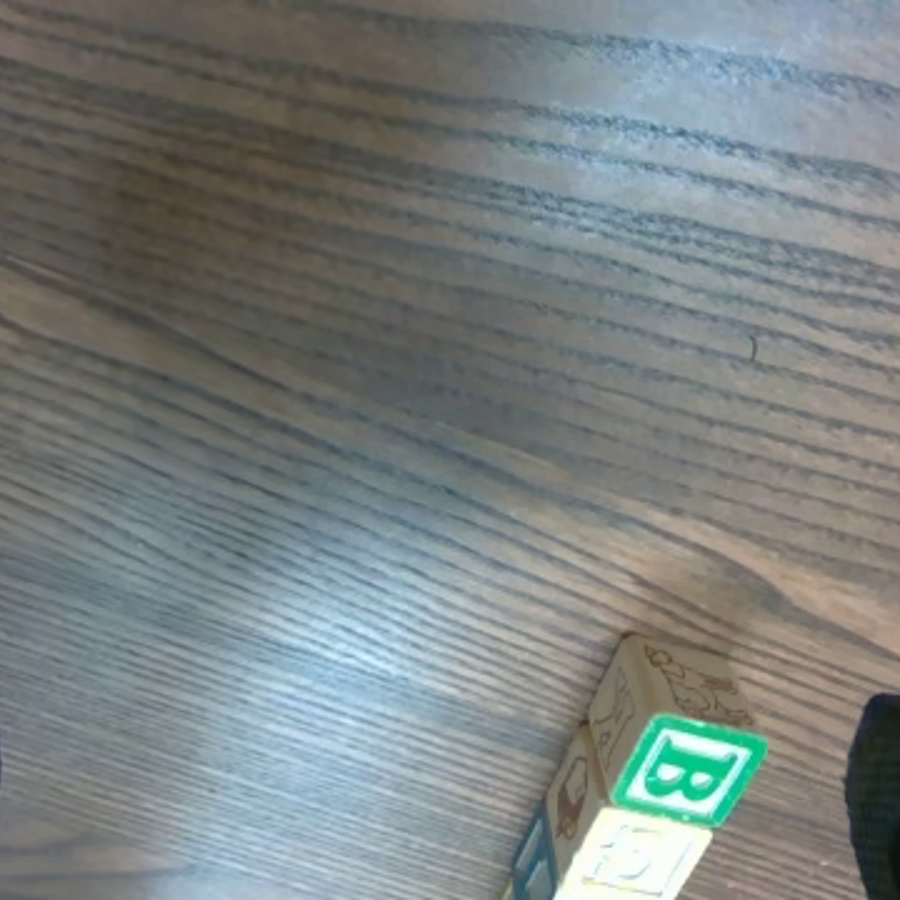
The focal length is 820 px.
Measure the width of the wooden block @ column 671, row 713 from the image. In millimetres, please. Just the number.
44
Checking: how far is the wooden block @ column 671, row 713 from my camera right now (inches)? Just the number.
7.3
